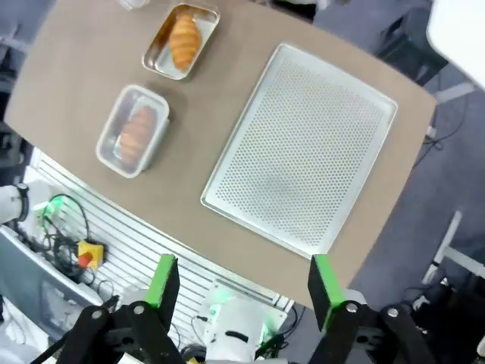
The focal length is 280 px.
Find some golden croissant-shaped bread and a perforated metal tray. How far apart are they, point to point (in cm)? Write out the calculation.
Golden croissant-shaped bread: pixel (186, 39), depth ≈ 54.5 cm
Perforated metal tray: pixel (289, 177), depth ≈ 59.2 cm
Gap in the image plane ≈ 38.4 cm
Depth gap = 59.2 - 54.5 = 4.7 cm
Straight-line distance = √(gap in the image plane² + depth gap²) = √(38.4² + 4.7²) = 38.7 cm
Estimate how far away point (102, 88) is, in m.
0.624
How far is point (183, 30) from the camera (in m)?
0.541
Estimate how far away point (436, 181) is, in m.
1.364
